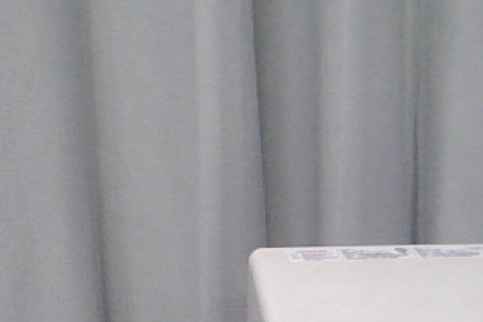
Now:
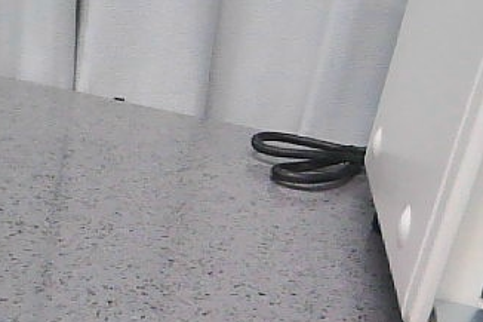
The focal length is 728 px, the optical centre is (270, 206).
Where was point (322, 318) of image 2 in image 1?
out of view
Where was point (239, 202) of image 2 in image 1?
out of view
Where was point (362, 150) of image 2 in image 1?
out of view
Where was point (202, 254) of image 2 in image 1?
out of view
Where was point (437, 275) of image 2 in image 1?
out of view
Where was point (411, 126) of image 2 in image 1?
out of view
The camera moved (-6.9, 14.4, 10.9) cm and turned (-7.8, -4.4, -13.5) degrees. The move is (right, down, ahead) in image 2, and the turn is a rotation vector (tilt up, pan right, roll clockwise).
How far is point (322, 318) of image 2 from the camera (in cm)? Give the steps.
Match in image 1: out of view, so can't triangulate
Estimated depth ≈ 34.0 cm
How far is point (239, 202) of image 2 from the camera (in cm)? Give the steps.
Match in image 1: out of view, so can't triangulate
Estimated depth ≈ 44.9 cm
